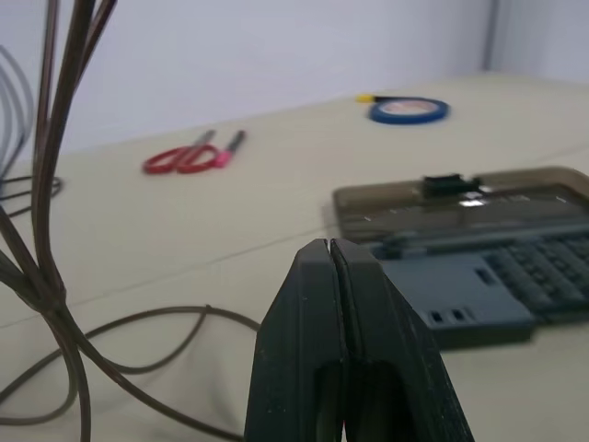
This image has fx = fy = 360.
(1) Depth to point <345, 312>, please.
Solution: Looks like 6.6 cm.
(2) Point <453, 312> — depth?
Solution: Point <453, 312> sits about 19.0 cm away.
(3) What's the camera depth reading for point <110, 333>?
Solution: Estimated at 20.5 cm.
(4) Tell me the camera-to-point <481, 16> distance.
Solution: 79.9 cm.
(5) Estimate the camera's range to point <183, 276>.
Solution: I'd estimate 24.6 cm.
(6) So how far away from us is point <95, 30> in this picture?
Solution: The depth is 9.1 cm.
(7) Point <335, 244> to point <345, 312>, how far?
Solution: Roughly 2.6 cm in a straight line.
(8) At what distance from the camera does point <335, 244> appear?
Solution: About 8.9 cm.
